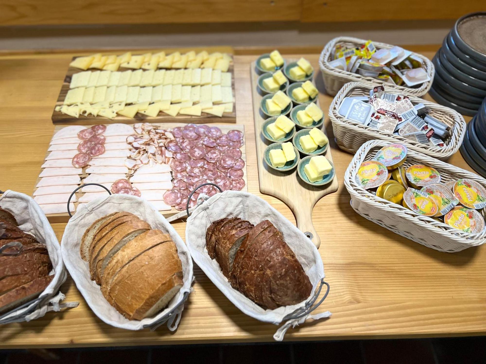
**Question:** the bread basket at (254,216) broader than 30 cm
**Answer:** No

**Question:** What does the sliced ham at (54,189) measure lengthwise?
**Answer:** The object referred to as the sliced ham at (54,189) is roughly 9.2 cm long.

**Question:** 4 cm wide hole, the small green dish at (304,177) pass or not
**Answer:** No

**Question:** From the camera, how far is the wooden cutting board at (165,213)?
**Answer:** From the lens, the wooden cutting board at (165,213) is about 90.6 cm away.

